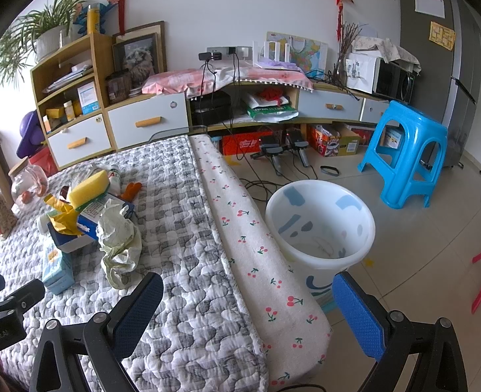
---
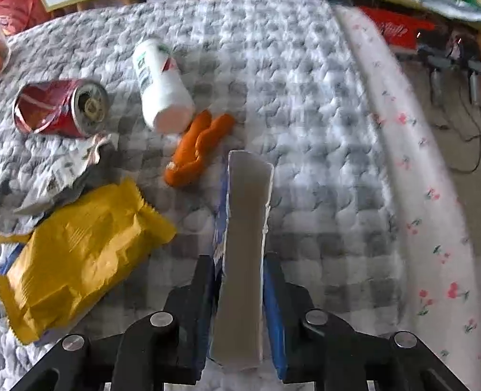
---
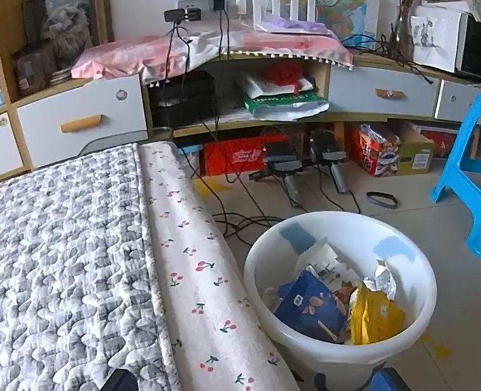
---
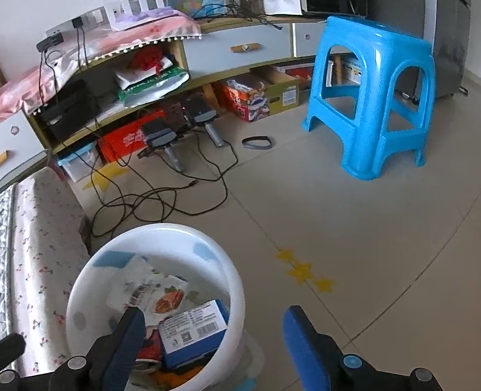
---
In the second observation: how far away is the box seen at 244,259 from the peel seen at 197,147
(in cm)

About 10.5 cm

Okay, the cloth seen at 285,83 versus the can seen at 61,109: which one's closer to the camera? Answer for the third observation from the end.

The can

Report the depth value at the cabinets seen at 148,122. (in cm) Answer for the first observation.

About 80.0 cm

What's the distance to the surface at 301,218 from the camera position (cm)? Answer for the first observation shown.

About 43.1 cm

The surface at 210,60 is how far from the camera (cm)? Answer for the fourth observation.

About 86.8 cm

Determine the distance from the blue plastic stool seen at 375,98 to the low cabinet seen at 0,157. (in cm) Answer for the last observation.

About 112.7 cm

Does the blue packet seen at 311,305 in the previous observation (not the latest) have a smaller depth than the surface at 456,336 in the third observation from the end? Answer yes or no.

No

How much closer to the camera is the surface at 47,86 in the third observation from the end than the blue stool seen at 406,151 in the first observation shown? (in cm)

44.7 cm

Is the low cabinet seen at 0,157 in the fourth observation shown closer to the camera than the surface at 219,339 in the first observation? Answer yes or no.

No

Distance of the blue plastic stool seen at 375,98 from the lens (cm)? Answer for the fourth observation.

About 61.6 cm

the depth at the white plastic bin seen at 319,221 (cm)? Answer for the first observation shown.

About 42.5 cm

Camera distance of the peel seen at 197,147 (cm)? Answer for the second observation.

About 19.6 cm

